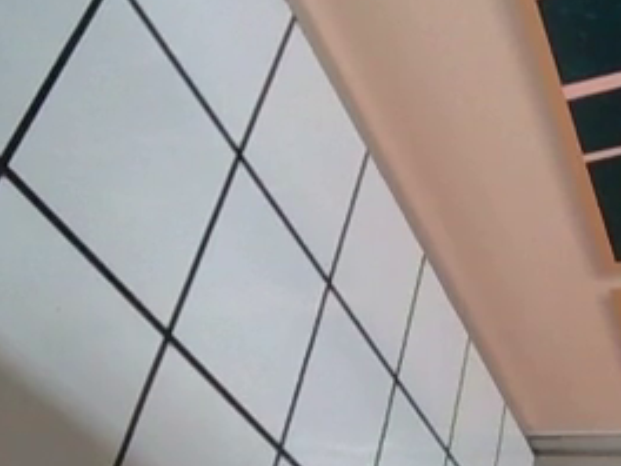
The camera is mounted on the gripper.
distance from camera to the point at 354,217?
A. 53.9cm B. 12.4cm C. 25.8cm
A
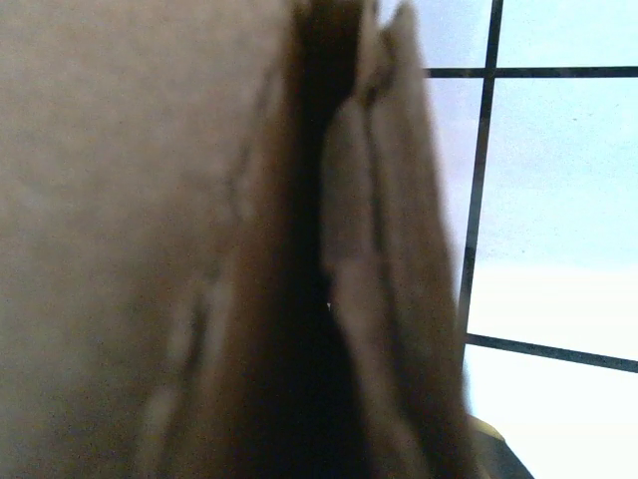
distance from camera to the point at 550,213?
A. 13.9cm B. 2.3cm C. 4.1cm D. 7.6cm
A
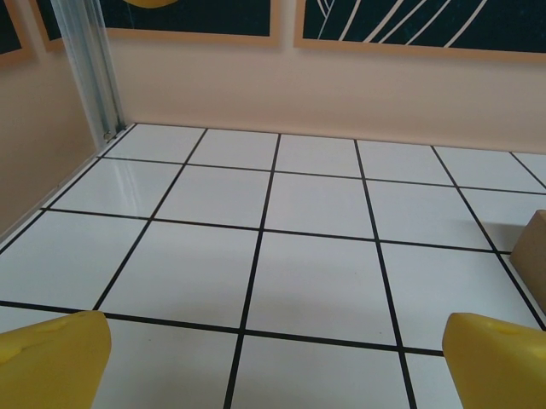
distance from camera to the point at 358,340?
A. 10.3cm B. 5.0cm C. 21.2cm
C
